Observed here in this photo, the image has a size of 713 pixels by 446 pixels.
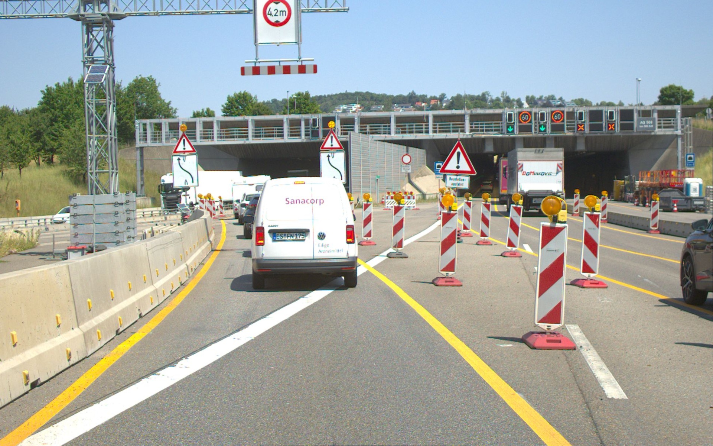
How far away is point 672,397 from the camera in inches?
391

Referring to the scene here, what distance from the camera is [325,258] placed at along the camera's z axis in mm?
20056

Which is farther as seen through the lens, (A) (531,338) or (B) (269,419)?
(A) (531,338)

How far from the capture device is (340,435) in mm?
8233

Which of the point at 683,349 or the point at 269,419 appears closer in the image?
the point at 269,419

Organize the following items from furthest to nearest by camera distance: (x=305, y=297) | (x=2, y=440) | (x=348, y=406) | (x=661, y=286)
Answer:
(x=661, y=286)
(x=305, y=297)
(x=348, y=406)
(x=2, y=440)

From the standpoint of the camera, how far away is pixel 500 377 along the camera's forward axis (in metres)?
10.8

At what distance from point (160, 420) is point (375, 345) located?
455 cm

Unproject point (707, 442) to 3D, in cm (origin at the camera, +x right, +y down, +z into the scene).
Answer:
(223, 140, 802)

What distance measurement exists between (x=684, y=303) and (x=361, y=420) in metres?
10.9

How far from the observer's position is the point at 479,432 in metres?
8.39

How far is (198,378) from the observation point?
1081 centimetres

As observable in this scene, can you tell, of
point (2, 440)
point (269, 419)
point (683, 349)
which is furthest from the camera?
point (683, 349)

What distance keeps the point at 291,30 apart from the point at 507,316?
729 inches

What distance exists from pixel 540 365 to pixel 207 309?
6.81 meters

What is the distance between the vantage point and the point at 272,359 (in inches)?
471

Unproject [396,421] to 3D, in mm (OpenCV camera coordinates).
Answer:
(290, 1372, 8654)

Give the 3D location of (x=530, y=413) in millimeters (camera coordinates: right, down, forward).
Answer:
(1259, 1381, 9081)

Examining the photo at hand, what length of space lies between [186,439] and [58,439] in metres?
0.81

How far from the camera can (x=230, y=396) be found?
9.84 m

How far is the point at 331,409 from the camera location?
922 cm

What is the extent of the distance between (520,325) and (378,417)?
6660mm

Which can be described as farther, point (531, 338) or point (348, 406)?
point (531, 338)
